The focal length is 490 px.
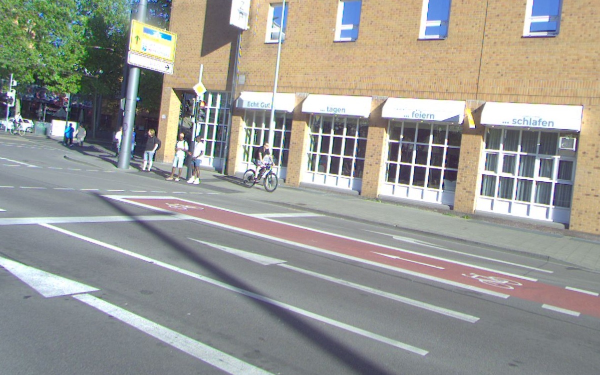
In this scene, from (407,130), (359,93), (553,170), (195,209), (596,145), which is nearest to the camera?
(195,209)

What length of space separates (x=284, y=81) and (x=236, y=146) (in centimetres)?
394

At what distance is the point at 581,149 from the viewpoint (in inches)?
573

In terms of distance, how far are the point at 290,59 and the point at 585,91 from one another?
476 inches

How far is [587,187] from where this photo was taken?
47.2ft

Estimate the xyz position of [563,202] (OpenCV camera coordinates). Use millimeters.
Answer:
(8578, 483, 15180)

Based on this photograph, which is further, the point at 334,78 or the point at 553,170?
the point at 334,78

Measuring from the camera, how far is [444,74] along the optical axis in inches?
683

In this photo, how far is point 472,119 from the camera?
16.4 meters

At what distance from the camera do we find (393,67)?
61.1 ft

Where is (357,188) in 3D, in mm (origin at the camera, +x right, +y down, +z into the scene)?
(2330, 35, 19847)

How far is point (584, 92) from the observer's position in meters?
14.5

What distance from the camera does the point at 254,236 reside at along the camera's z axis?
9315 millimetres

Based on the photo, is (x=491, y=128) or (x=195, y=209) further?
(x=491, y=128)

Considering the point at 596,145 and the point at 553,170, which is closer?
the point at 596,145

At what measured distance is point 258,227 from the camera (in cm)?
1051

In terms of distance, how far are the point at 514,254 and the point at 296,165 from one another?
11.7 m

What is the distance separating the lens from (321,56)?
68.1ft

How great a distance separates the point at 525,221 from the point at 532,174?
155cm

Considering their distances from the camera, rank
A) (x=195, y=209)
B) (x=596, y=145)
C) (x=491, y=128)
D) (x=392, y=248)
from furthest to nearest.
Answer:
(x=491, y=128) > (x=596, y=145) > (x=195, y=209) > (x=392, y=248)

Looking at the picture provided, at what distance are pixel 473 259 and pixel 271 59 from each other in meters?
15.2

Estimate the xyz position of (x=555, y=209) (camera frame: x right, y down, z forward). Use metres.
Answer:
(8.30, 0.72, 15.20)

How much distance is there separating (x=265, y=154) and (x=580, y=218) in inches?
444
